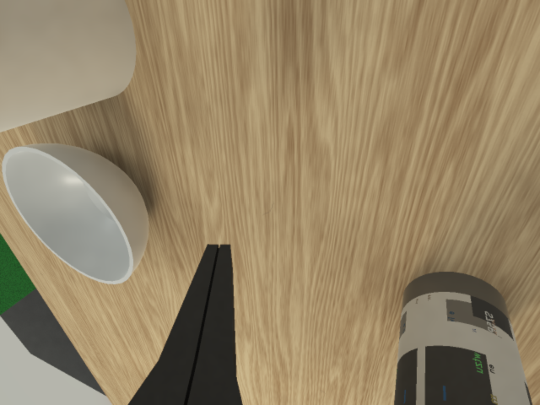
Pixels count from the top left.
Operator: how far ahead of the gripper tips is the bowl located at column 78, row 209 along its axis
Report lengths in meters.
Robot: 0.108 m
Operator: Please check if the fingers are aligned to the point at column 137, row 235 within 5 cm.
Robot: no
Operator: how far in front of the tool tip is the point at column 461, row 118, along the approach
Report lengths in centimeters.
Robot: 3.0 cm
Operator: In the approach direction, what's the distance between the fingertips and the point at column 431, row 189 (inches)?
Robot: 1.1 in
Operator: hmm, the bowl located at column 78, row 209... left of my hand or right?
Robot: left
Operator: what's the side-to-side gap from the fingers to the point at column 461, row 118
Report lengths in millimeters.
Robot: 99 mm right
